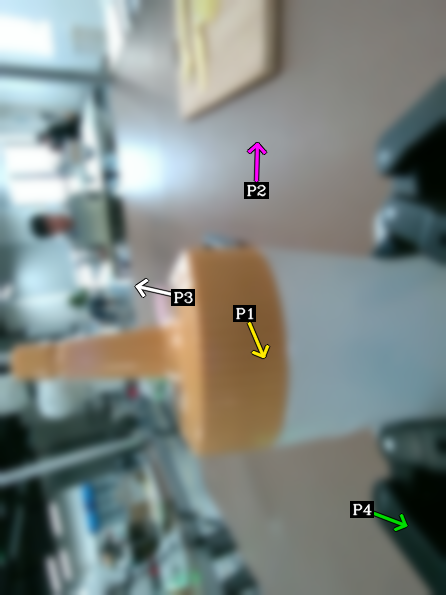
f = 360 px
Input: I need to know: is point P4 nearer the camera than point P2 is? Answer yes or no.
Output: Yes
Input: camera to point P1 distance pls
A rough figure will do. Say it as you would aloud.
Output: Eight centimetres
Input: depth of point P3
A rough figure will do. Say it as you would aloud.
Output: One hundred sixty-one centimetres
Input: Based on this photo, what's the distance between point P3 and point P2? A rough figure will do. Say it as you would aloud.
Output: One hundred twenty-four centimetres
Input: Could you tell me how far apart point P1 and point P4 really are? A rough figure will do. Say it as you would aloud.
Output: Six centimetres
